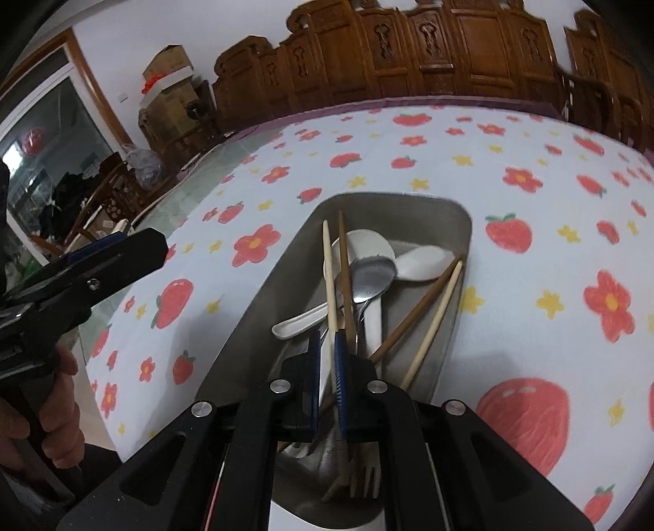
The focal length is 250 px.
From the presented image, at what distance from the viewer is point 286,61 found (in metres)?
1.038

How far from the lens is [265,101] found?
128.1 cm

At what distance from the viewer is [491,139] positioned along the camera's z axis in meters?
0.291

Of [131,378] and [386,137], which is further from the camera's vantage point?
[386,137]

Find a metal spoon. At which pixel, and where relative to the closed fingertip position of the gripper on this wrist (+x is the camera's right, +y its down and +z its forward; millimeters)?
(372, 278), offset (31, -35, 44)

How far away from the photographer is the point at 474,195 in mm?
229

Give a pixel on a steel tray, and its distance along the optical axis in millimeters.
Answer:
[261,310], 166 millimeters

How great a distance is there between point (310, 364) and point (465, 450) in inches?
2.53

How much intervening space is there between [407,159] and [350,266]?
221 millimetres

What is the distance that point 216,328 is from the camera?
0.765 ft

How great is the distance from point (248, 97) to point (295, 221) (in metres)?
1.570

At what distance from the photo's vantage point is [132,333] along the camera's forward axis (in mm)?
283

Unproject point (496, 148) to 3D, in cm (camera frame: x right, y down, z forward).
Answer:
(25.2, -18.8, 27.3)

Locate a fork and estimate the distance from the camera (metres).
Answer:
(368, 457), 0.114 metres

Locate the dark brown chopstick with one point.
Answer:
(346,278)

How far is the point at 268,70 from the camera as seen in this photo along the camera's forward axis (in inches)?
44.02

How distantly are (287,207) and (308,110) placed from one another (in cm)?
118.8

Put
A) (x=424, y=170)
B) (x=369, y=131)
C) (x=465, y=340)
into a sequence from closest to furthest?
(x=465, y=340) → (x=424, y=170) → (x=369, y=131)

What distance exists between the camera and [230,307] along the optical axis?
24.4 centimetres

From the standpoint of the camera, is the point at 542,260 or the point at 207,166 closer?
the point at 542,260

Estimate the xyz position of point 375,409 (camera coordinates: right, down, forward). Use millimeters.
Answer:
(16, 42, 70)
